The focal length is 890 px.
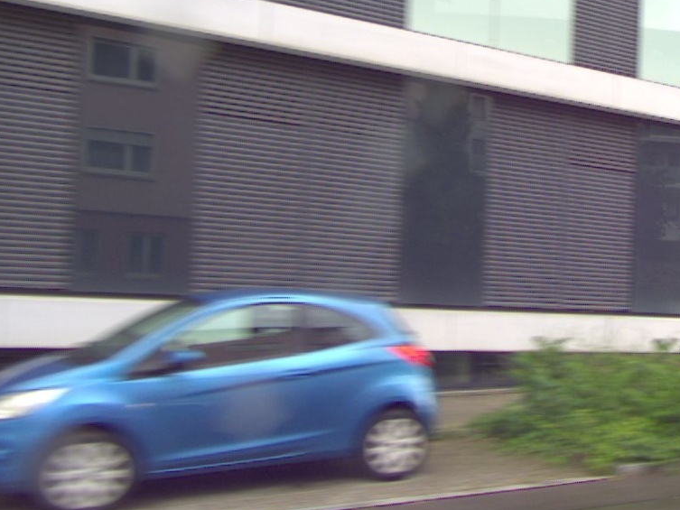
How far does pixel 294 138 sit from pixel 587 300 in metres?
5.08

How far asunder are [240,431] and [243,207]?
510 cm

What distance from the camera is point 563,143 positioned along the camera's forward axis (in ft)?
43.4

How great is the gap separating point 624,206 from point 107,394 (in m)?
9.53

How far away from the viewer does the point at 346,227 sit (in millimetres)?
11998

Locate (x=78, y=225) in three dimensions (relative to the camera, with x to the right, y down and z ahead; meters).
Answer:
(-2.88, -0.32, 10.80)

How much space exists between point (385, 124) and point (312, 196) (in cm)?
141

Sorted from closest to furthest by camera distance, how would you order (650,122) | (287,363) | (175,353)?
(175,353)
(287,363)
(650,122)

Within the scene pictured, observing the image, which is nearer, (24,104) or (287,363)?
(287,363)

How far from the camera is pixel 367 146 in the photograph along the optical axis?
12.2 meters

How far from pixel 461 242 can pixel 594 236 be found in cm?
238

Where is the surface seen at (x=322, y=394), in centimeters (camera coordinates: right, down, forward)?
(-12, 103, 697)

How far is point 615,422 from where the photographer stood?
783 cm

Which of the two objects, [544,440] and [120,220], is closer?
[544,440]

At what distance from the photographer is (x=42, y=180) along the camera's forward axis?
423 inches

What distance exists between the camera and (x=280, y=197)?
11.7 m

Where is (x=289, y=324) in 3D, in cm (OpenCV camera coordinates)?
(-37, 52, 709)

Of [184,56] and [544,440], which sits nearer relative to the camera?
[544,440]

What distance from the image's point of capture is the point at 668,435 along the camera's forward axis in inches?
312

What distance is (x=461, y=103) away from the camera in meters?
12.6

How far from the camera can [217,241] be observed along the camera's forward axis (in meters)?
11.4

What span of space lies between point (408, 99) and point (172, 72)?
3.12 meters

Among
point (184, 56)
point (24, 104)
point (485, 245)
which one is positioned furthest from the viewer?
point (485, 245)
